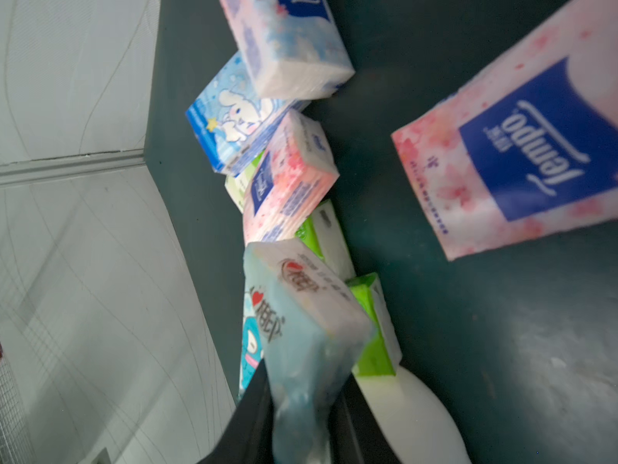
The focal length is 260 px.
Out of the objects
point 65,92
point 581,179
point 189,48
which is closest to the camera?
point 581,179

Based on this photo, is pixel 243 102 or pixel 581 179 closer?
pixel 581 179

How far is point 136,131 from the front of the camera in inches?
22.48

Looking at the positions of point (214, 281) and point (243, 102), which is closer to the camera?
point (243, 102)

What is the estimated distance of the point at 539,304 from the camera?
113mm

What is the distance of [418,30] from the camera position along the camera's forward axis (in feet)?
0.395

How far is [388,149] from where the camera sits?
146 mm

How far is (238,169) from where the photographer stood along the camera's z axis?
0.182 m

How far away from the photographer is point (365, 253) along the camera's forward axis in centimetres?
17.7

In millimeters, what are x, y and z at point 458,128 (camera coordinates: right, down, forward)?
(49, -32, 89)

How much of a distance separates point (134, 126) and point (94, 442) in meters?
0.628

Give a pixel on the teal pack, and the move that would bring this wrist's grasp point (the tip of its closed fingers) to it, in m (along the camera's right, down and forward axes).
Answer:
[303,334], offset (-0.001, -0.023, -0.024)

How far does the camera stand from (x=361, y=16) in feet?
0.452

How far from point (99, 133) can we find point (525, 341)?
725 mm

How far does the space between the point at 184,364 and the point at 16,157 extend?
55.2cm

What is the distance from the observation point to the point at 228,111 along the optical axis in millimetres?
164

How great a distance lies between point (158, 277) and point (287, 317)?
680 mm

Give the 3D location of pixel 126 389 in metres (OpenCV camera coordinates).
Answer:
(-0.411, 0.329, 0.562)
